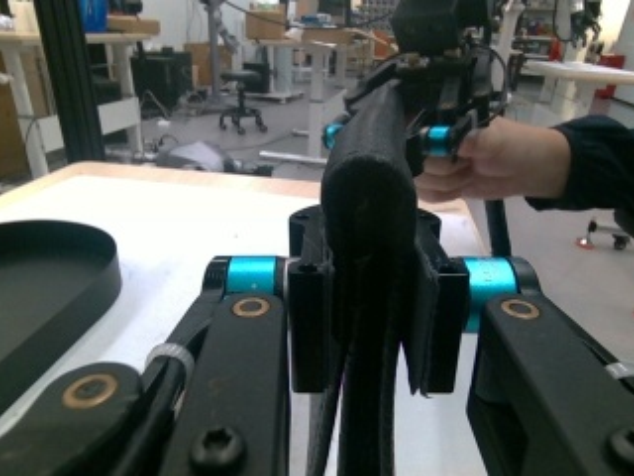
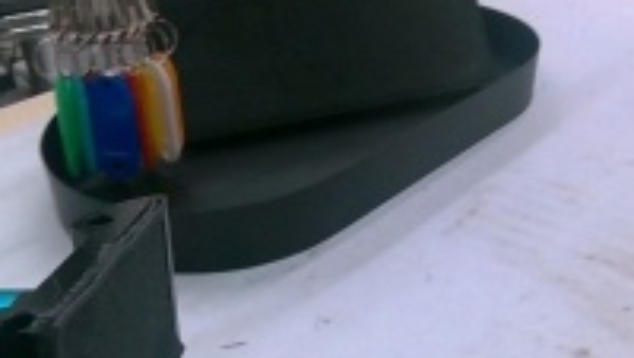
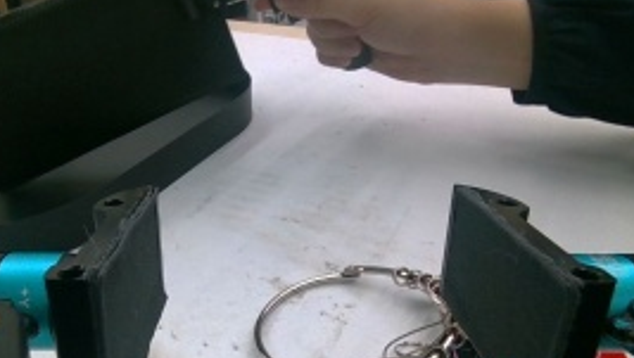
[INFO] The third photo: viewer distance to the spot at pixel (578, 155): 0.40 metres.
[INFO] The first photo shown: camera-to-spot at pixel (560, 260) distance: 1.80 metres.
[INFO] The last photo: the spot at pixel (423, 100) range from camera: 0.48 metres.
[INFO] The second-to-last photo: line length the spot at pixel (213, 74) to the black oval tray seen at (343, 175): 0.11 metres.
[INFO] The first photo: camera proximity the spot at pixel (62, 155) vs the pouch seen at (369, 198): The pouch seen at (369, 198).
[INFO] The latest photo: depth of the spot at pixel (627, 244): 0.30 metres.
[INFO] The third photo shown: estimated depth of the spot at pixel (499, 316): 0.09 metres.
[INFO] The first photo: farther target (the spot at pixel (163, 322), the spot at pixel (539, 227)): The spot at pixel (539, 227).
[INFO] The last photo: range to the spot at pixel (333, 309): 0.25 metres.
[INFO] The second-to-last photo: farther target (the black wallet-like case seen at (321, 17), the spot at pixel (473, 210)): The black wallet-like case seen at (321, 17).
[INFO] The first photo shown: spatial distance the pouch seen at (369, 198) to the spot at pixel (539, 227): 2.31 metres.
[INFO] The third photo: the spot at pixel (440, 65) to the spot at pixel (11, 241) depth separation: 0.12 metres.
